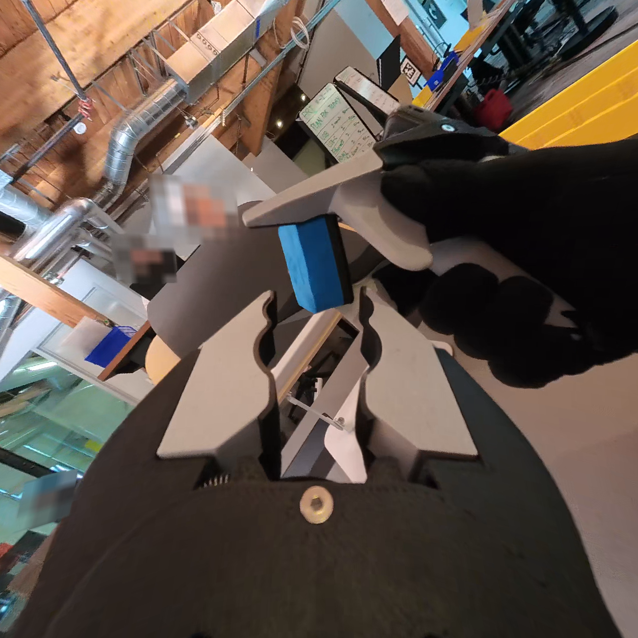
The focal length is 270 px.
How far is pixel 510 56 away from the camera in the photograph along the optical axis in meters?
2.885

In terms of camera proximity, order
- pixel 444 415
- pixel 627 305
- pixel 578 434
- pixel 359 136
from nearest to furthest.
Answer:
1. pixel 444 415
2. pixel 627 305
3. pixel 578 434
4. pixel 359 136

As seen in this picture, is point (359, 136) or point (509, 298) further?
point (359, 136)

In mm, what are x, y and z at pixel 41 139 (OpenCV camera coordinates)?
(-2846, -1835, 2740)

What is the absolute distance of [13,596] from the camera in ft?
10.431

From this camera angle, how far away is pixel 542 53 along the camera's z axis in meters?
2.869

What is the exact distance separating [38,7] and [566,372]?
3.850 meters

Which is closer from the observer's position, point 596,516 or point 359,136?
point 596,516

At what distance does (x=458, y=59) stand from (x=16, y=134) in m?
3.886

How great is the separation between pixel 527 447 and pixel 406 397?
2.8cm

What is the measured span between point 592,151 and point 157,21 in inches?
155.25

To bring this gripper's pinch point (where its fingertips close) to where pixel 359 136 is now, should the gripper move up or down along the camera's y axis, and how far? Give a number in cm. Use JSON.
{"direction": "up", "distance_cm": 80.5}

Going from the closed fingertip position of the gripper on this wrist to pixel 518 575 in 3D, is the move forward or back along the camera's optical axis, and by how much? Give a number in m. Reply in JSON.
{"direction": "back", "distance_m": 0.111}

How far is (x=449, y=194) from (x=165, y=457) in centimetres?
12.9

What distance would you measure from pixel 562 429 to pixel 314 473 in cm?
33.9

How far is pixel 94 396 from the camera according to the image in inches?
163.00

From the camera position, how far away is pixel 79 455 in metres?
4.141

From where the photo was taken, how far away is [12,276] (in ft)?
6.672

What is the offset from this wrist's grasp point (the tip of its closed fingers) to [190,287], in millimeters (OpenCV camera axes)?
(-215, -37, 295)

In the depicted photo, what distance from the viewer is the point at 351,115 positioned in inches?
46.57

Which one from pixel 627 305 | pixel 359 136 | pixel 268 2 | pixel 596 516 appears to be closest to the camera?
pixel 627 305

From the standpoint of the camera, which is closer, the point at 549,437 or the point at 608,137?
the point at 549,437

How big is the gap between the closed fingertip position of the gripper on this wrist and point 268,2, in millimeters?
4513

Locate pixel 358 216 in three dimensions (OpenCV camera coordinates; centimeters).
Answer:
(1.6, -4.3, 11.2)

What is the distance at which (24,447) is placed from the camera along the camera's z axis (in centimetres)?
387.8

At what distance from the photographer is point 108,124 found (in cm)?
331.9

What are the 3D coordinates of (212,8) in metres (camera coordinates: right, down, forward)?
(-1.332, -3.867, 3.337)
